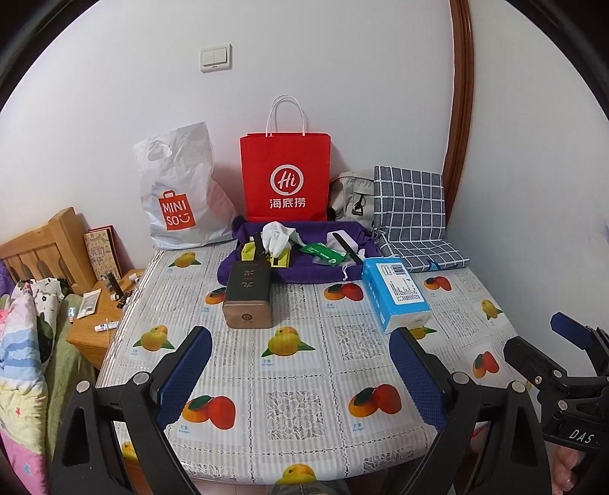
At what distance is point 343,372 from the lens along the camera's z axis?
0.337m

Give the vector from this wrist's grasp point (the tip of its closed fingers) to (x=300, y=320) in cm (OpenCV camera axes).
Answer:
(0.1, 6.8, 29.3)

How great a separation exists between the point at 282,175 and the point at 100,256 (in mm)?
782

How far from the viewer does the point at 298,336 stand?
1.297 feet

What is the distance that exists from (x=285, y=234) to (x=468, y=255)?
2.206 feet

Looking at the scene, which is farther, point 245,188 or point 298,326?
point 245,188

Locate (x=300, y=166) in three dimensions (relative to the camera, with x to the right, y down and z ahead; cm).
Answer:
(-0.1, -25.0, 56.0)

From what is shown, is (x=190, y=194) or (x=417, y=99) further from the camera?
(x=417, y=99)

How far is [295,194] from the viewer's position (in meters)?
0.605

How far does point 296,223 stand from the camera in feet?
2.113

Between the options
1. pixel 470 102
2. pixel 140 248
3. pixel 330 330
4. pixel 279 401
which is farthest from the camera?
pixel 140 248

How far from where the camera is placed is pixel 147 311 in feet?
1.350

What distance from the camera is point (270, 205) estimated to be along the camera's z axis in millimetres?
617

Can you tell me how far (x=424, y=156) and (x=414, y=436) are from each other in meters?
0.826

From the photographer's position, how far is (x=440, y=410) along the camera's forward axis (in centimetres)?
5.8

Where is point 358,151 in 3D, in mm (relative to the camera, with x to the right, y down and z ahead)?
(183, -360, 667)

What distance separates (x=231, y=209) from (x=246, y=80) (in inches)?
15.21

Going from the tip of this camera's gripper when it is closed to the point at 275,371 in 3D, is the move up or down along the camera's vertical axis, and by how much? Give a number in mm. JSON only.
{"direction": "down", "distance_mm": 133}

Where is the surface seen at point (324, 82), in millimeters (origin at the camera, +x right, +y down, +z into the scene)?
(67, -524, 523)

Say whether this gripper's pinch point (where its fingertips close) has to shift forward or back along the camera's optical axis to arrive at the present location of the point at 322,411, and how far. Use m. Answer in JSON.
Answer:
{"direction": "forward", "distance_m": 0.156}

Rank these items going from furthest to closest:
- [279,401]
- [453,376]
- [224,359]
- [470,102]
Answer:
[470,102]
[224,359]
[279,401]
[453,376]

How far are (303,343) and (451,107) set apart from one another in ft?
2.978

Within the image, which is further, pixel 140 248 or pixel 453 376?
pixel 140 248

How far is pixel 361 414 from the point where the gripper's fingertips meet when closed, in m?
0.251

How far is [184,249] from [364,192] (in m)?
0.527

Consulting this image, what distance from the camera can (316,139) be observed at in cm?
52.7

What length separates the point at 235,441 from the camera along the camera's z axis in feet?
0.791
